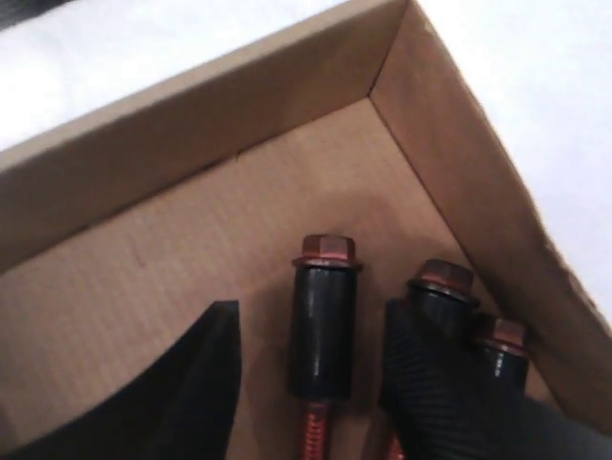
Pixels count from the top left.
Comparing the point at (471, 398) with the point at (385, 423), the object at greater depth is the point at (385, 423).
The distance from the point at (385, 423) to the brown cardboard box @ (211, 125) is 0.096 metres.
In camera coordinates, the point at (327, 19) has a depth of 0.104 metres.
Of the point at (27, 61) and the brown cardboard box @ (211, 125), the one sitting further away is the point at (27, 61).
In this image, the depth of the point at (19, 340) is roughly 0.132 metres.
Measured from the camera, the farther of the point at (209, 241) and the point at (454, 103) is the point at (209, 241).
